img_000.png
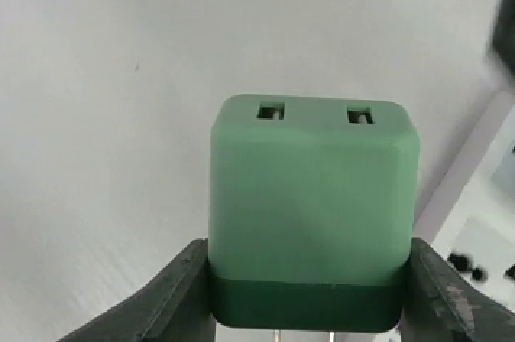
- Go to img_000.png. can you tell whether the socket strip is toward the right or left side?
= right
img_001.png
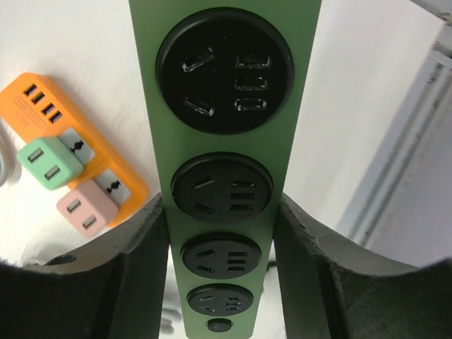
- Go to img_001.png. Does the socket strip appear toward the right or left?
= left
